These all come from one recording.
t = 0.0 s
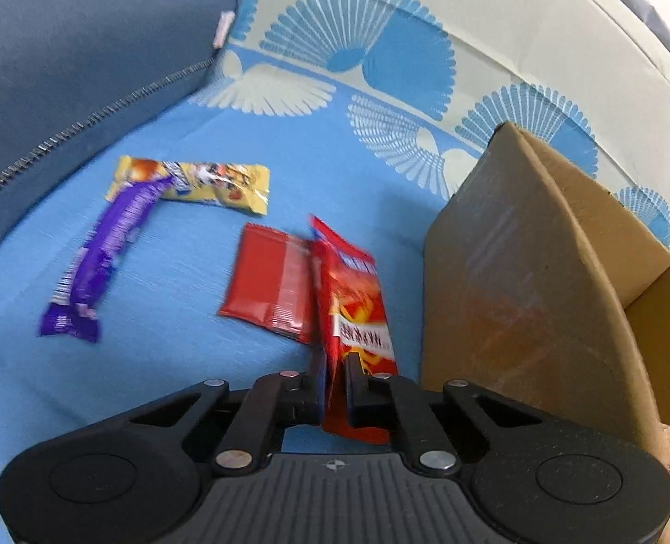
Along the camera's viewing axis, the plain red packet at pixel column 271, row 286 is 8.0 inches out.
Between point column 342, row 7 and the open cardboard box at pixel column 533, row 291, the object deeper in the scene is point column 342, row 7.
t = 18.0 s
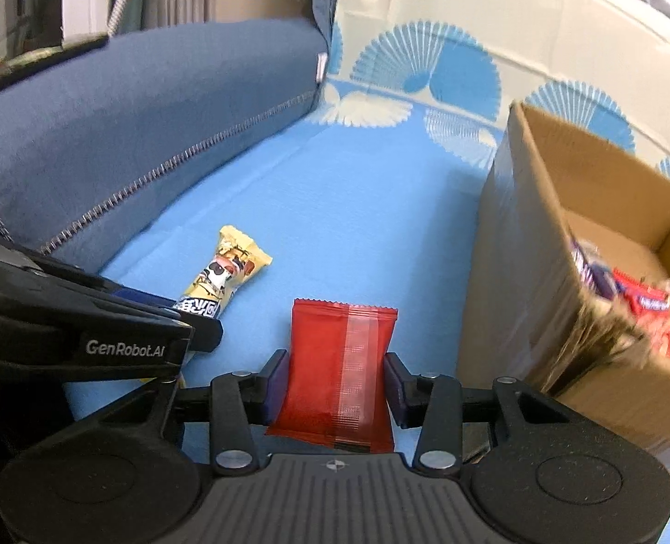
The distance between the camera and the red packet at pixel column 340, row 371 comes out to 5.5 inches.
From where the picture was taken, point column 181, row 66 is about 10.9 inches away.
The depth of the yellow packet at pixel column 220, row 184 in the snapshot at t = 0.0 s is 9.0 inches.
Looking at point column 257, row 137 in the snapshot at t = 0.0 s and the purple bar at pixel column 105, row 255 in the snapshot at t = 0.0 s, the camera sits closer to the purple bar at pixel column 105, row 255 in the snapshot at t = 0.0 s.
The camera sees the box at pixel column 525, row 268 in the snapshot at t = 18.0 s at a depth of 5.6 inches.
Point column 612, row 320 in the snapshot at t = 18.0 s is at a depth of 3.0 inches.
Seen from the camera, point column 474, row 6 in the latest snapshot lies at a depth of 17.5 inches.
